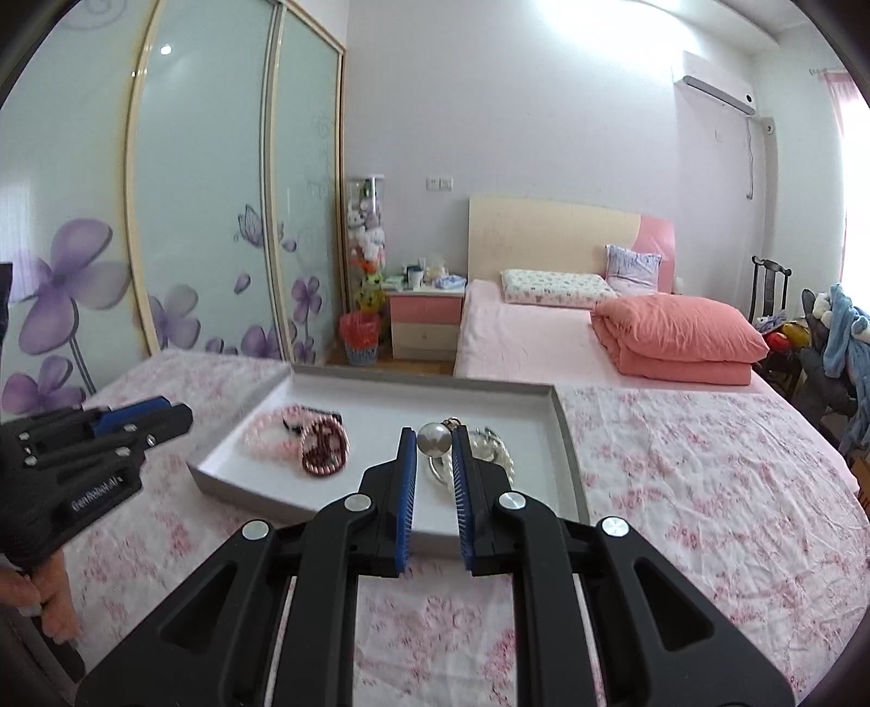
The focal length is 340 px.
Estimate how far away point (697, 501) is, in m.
0.216
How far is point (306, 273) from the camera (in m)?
1.790
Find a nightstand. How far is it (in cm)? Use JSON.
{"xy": [427, 315], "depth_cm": 200.8}
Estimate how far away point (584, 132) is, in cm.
172.1
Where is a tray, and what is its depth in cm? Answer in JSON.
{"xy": [376, 403], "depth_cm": 38.1}
